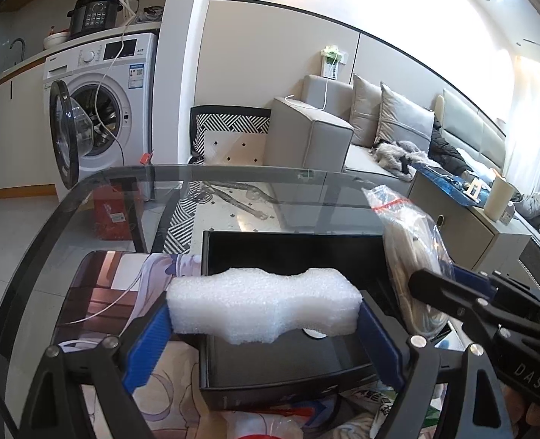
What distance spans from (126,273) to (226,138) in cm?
144.5

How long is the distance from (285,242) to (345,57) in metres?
1.679

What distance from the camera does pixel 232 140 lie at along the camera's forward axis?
4.999 ft

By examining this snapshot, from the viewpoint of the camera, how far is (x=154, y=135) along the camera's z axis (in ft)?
3.025

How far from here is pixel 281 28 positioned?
1.129 meters

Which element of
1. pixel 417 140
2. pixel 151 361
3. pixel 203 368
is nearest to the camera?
pixel 151 361

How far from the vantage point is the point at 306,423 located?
0.122m

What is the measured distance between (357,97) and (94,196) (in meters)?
1.454

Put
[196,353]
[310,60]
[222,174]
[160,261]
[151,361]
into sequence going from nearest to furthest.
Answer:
[151,361], [196,353], [160,261], [222,174], [310,60]

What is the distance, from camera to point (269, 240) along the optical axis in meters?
0.177

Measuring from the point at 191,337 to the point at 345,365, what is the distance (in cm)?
13.5

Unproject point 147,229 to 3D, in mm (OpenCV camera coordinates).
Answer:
(-163, 12, 281)

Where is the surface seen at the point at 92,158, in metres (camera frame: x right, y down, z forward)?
(-0.839, -0.300, 0.839)

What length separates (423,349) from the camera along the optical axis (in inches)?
2.38

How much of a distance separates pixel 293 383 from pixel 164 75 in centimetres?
107.9

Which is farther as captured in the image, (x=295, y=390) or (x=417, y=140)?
(x=417, y=140)

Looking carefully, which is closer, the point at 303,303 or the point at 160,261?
the point at 303,303

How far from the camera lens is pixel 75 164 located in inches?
23.05

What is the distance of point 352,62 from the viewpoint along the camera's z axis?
4.277ft

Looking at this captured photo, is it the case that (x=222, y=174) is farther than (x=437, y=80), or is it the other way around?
(x=437, y=80)

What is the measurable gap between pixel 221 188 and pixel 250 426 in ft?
1.318

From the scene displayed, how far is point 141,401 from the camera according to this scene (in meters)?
0.112

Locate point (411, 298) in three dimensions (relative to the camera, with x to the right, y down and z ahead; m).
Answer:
(0.087, 0.048, 0.118)
